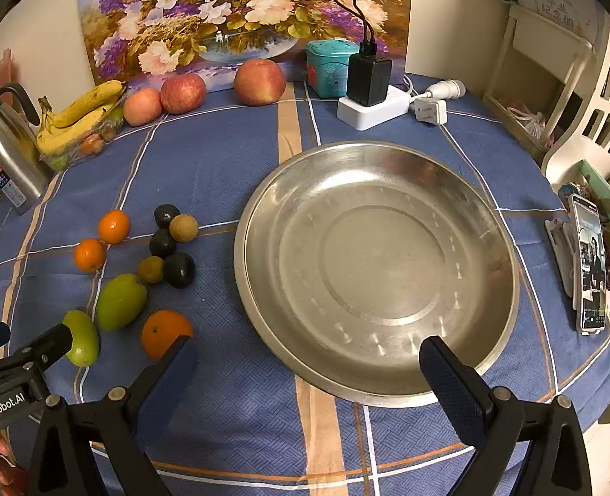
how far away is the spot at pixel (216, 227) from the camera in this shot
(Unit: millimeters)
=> 230
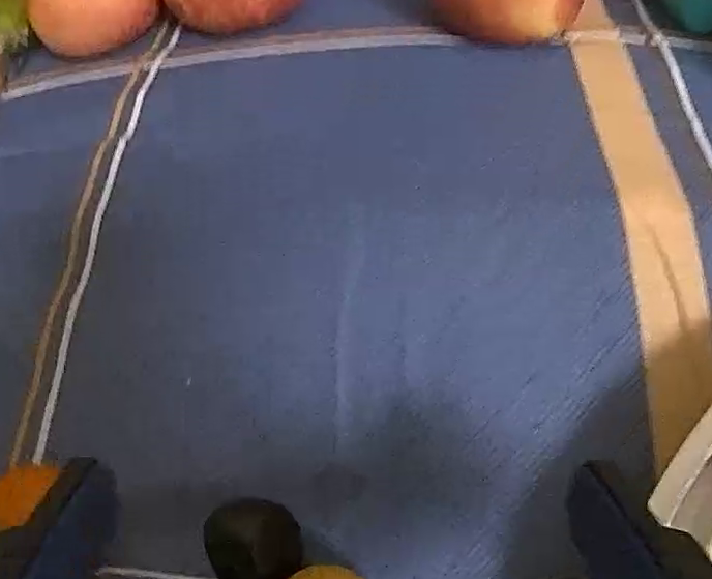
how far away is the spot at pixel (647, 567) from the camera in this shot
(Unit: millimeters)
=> 77
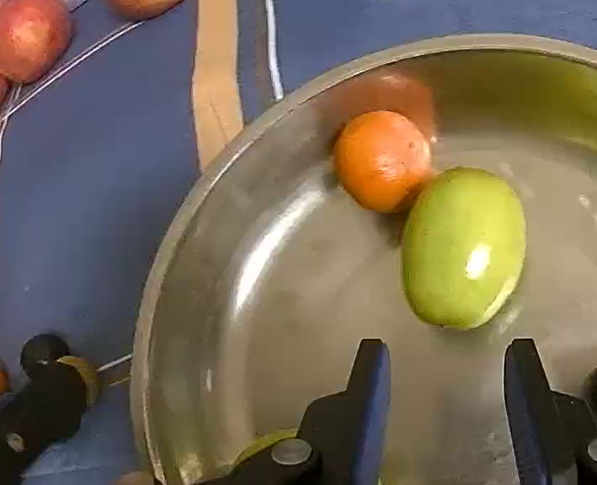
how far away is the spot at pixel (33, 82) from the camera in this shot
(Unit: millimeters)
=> 368
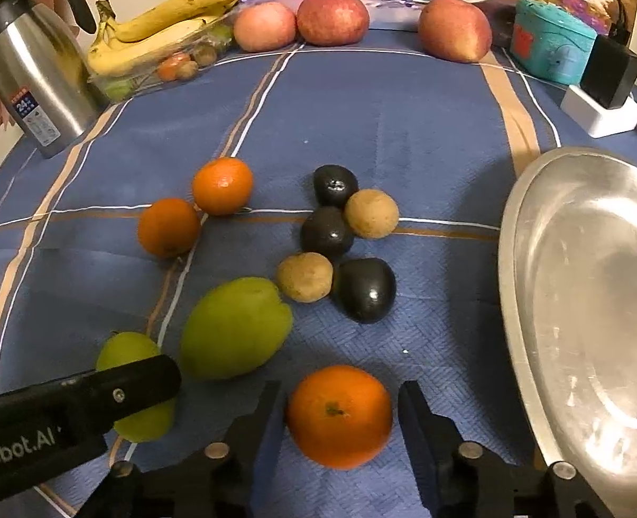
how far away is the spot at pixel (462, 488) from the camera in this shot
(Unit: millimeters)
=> 58
